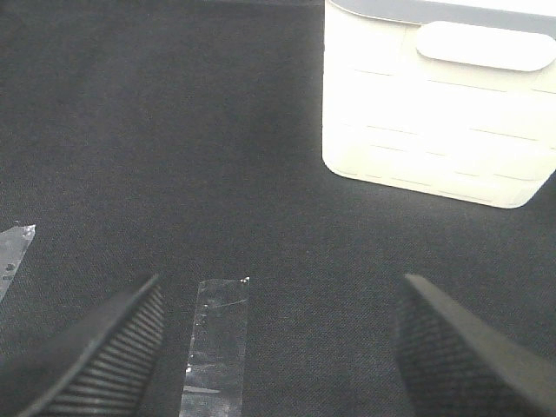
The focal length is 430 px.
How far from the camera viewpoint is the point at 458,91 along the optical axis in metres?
0.328

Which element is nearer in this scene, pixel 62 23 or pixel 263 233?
pixel 263 233

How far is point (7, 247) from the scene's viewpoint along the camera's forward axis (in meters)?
0.388

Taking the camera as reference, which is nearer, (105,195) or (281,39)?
(105,195)

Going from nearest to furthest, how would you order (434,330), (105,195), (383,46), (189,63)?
(434,330), (383,46), (105,195), (189,63)

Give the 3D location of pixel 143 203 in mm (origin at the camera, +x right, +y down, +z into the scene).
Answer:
(-129, 10, 419)

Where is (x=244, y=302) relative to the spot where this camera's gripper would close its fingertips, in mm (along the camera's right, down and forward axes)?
(-28, 59, 238)

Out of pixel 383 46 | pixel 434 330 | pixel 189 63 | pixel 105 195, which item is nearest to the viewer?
pixel 434 330

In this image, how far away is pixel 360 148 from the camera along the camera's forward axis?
16.03 inches

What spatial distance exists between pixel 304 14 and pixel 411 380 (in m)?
0.602

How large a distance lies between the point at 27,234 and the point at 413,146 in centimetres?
35.5

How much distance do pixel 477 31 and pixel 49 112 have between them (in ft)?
1.434

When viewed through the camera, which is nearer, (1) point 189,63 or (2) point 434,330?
(2) point 434,330

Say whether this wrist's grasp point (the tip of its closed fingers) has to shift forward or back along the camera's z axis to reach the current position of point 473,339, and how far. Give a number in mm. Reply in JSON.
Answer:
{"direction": "back", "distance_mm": 36}

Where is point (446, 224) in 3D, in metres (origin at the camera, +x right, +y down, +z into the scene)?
(0.158, 0.029, 0.410)

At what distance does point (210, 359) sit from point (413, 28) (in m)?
0.281

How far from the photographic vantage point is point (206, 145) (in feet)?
1.531

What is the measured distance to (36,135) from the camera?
47.0cm

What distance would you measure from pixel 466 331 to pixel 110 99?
1.641ft

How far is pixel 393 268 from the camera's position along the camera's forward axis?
0.380m

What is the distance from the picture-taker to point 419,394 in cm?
10.3

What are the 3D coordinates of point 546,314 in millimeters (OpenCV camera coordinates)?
(218, 98, 358)

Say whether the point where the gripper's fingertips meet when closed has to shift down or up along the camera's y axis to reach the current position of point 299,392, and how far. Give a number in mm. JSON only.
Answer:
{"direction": "down", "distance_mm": 113}

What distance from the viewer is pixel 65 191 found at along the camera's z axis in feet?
1.395

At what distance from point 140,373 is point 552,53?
1.007 ft

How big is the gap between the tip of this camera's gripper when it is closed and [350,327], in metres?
0.246

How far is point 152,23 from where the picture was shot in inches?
23.85
